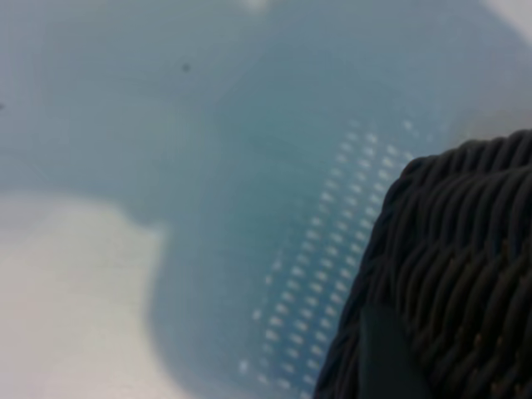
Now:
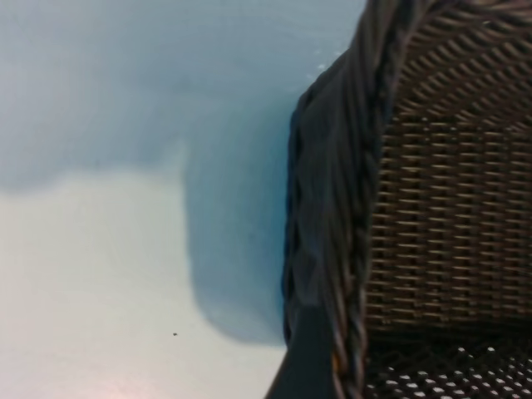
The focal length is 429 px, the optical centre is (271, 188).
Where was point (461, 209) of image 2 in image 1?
out of view
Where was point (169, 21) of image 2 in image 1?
out of view
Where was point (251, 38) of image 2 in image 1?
out of view
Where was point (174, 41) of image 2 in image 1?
out of view
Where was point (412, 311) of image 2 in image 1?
out of view
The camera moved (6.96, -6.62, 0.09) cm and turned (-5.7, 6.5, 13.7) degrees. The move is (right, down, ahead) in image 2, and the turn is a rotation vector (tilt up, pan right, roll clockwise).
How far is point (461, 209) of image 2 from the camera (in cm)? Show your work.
Same point in image 1: out of view, so can't triangulate
Estimated depth ~ 25.5 cm
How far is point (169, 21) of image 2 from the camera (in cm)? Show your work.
Same point in image 1: out of view, so can't triangulate
Estimated depth ~ 21.3 cm
